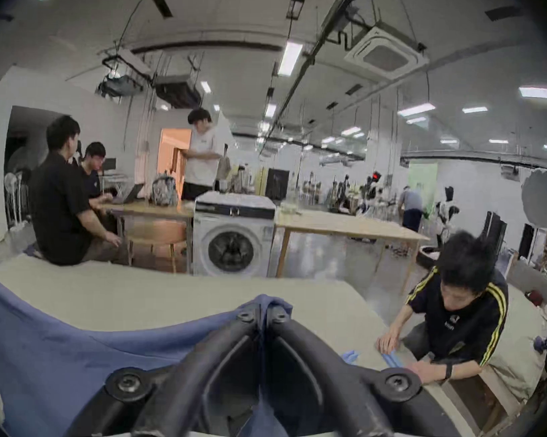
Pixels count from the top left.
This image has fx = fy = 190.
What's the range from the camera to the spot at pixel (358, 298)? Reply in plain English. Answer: I'd estimate 84.2 cm.
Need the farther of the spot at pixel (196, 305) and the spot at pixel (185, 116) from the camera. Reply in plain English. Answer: The spot at pixel (185, 116) is further away.
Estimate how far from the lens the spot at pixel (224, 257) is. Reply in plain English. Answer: Close to 143.9 cm.
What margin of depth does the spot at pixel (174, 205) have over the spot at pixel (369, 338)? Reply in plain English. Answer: Looks like 91.5 cm.
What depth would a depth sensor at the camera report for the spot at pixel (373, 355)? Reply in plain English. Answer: Roughly 48.4 cm.
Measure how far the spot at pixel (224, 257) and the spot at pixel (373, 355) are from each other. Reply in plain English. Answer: Just about 121.5 cm.
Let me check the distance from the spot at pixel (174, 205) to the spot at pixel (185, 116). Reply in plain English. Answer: I get 549.3 cm.
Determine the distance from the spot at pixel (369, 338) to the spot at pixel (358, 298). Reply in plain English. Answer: Estimated: 28.8 cm.
